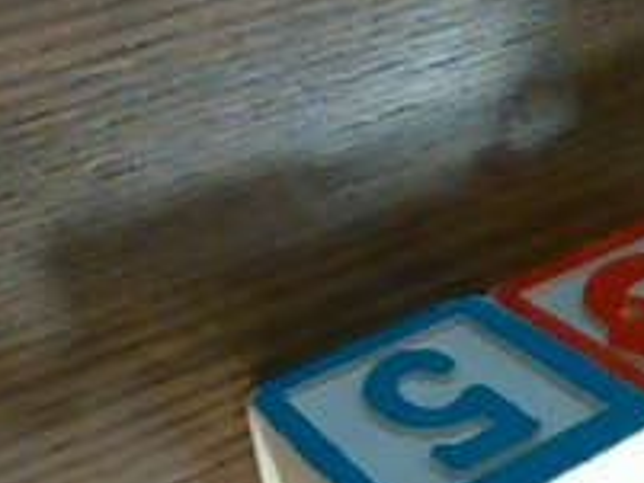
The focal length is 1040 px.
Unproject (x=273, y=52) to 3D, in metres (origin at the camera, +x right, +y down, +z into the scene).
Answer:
(-0.004, -0.017, 0.096)

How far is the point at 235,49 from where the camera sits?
0.094 metres

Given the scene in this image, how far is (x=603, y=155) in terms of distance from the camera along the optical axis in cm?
12.1

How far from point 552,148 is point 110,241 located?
0.169ft

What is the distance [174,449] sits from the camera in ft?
0.344

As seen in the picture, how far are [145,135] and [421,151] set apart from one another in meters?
0.030

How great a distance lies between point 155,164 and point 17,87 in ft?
0.046

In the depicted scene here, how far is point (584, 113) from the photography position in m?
0.118

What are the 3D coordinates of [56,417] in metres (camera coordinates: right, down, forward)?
(-0.025, 0.017, 0.097)

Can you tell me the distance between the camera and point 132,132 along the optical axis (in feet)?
0.301

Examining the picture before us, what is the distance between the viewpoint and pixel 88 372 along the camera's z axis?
0.318 feet

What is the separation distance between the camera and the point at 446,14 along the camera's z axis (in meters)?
0.104

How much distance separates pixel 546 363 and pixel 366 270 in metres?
0.021

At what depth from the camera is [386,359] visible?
0.346 feet

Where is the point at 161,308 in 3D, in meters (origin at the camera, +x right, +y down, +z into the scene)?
(-0.015, 0.006, 0.099)

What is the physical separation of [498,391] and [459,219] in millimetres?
23

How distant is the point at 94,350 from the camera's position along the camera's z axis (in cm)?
9.6

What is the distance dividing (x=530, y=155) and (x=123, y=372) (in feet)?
0.165
